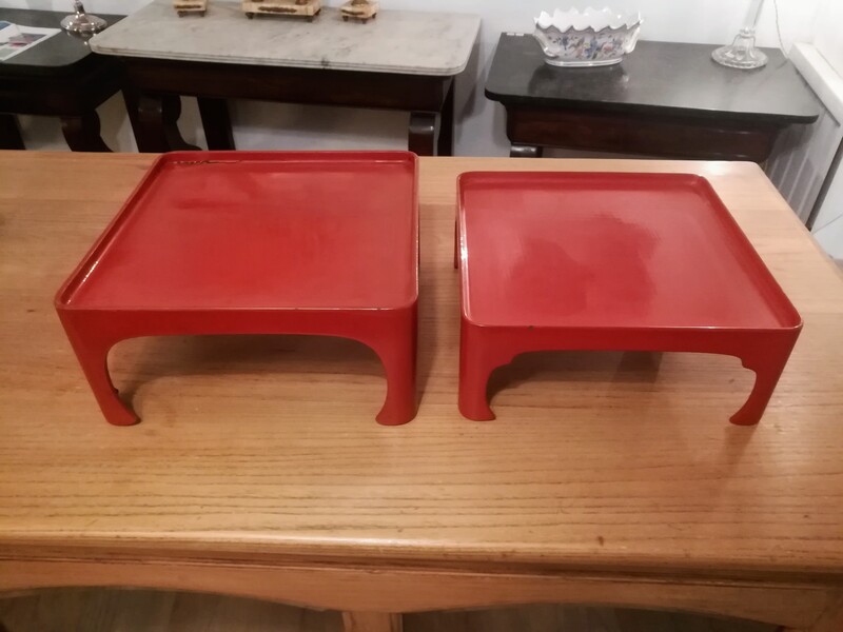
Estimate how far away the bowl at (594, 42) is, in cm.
166.5
